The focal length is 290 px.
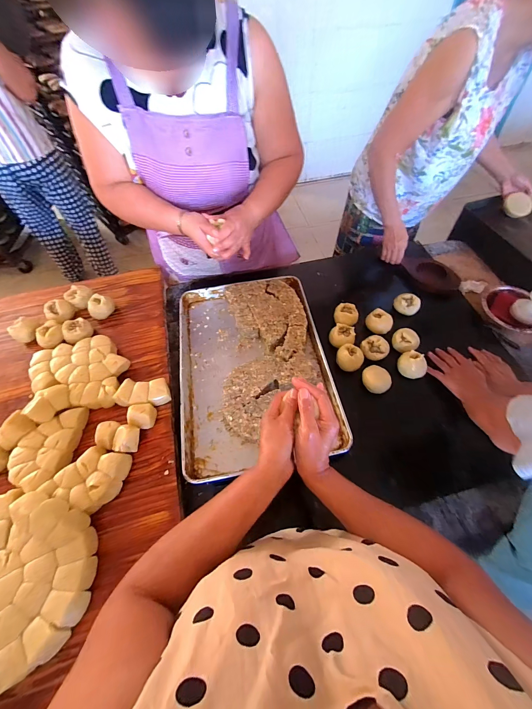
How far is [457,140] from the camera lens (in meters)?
0.782

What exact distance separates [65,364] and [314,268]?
3.150 feet

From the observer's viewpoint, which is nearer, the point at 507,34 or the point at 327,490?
the point at 327,490

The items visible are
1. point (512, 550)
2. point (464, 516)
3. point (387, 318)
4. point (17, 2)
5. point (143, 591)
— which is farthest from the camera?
point (17, 2)

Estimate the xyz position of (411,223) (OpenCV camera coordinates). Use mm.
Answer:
(556, -499, 1054)

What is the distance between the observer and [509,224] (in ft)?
3.547

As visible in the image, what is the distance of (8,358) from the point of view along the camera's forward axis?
90.1 cm

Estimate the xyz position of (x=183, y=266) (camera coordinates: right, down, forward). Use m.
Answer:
(-0.276, -0.302, 0.984)

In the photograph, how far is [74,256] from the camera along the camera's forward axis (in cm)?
189.7

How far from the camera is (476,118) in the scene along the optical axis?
760mm

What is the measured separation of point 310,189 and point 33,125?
169.8cm

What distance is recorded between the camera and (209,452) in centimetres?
73.9

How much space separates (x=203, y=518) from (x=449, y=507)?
0.605m

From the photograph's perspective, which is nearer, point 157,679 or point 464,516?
point 157,679

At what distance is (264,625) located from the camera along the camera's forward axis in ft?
0.822

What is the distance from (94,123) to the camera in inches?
23.96

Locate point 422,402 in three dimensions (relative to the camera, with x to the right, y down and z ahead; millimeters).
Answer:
(418, 124, 755)

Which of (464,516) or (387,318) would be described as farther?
(387,318)

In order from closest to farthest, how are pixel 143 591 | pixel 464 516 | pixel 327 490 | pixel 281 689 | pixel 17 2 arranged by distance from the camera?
1. pixel 281 689
2. pixel 143 591
3. pixel 327 490
4. pixel 464 516
5. pixel 17 2

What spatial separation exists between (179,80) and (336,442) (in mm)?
882

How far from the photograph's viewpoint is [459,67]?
63.0 centimetres

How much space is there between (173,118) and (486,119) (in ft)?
2.859

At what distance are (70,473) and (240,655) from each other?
23.20 inches
